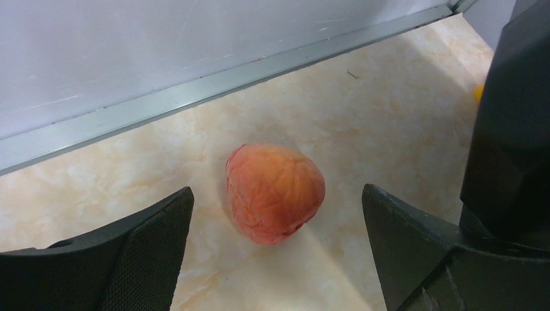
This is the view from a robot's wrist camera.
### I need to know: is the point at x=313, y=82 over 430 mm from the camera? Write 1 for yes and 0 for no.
0

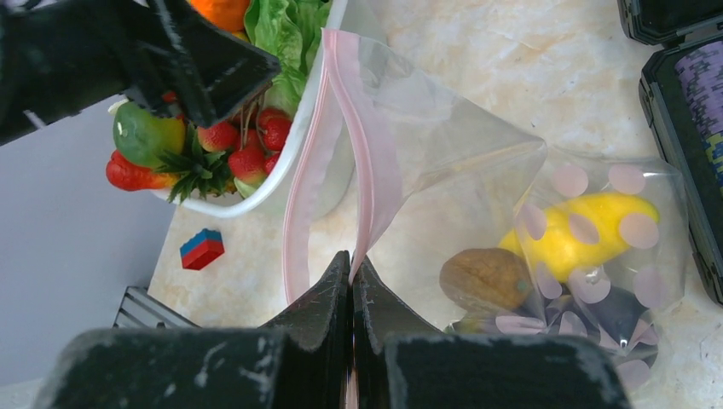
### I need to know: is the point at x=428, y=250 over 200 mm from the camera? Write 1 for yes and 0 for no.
1

